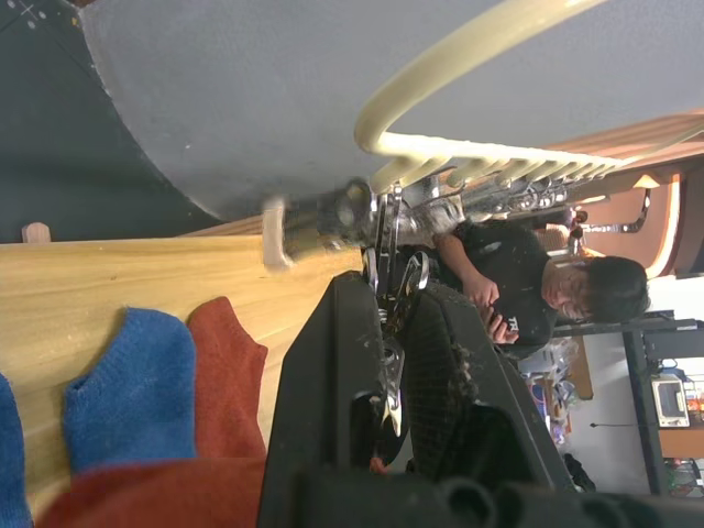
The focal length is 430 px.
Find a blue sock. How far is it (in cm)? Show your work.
Pixel: (128, 413)
Endpoints: (66, 391), (193, 390)
Span in the image = sqrt((193 - 66)^2 + (391 - 390)^2) = 127 px
Physical span: about 8.1 cm
Depth = focal length * physical span / span in the image = 430 * 8.1 / 127 = 27.4 cm
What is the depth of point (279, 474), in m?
0.060
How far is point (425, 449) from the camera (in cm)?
7.2
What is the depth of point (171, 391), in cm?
28.9
